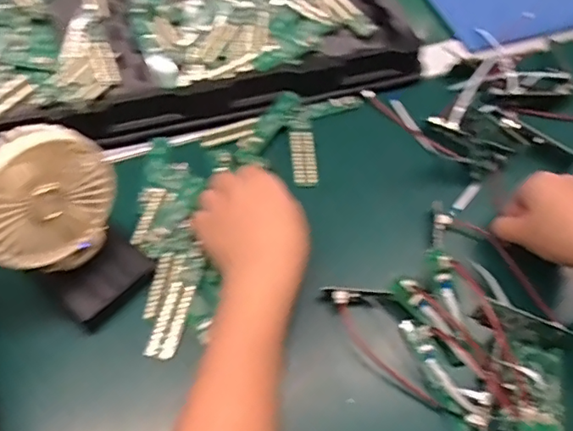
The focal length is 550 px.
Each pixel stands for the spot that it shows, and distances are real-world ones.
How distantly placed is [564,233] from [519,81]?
202mm

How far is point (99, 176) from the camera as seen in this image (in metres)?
0.366

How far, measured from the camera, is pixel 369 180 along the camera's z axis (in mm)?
509

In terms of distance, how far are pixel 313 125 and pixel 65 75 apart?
23.5 cm

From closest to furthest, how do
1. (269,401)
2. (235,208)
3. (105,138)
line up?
(269,401) < (235,208) < (105,138)

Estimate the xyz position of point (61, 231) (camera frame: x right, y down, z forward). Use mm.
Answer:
(-150, 10, 365)

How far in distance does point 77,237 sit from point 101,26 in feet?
0.882

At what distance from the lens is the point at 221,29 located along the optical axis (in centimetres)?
54.9

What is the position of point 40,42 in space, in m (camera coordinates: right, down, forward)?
(-0.245, -0.172, 0.546)

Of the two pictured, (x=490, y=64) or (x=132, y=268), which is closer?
(x=132, y=268)

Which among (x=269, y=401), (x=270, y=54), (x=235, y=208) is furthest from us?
(x=270, y=54)

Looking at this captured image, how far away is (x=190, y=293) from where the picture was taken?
0.413 meters

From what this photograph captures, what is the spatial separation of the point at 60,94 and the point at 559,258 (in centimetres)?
43.6

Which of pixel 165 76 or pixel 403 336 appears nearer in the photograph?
pixel 403 336

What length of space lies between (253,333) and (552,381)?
21.6 centimetres

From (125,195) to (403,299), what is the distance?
0.772ft

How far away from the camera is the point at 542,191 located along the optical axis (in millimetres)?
407

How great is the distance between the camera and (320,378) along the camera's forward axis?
1.327ft

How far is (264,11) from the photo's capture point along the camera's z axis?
0.569m

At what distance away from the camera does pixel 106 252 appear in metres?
0.408

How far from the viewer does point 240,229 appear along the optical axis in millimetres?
378

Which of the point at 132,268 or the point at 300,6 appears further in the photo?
the point at 300,6

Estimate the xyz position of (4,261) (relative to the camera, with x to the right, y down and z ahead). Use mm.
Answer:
(-172, 28, 336)
